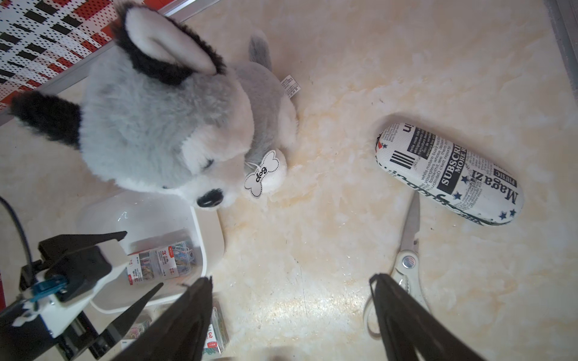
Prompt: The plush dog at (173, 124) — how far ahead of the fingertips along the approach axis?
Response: 51 mm

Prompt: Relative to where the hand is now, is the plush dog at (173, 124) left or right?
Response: left

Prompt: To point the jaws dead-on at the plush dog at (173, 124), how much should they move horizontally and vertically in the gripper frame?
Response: 67 mm to the left and 62 mm up

